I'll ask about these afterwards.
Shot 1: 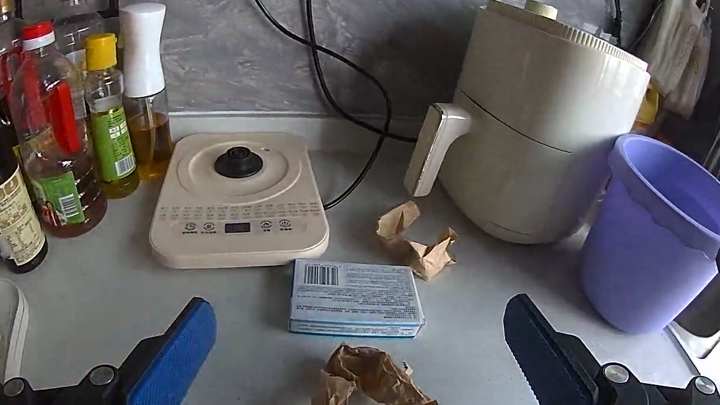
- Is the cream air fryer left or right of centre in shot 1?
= right
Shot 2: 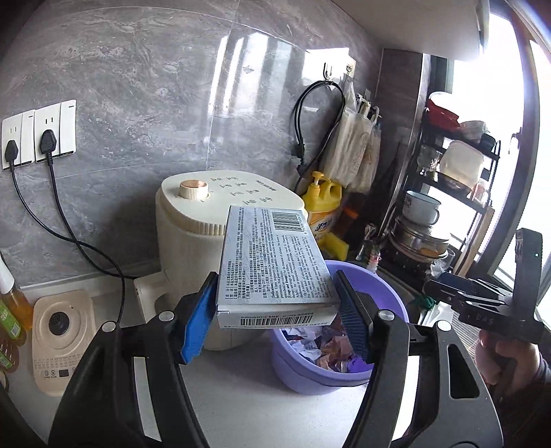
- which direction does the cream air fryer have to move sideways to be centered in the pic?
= right
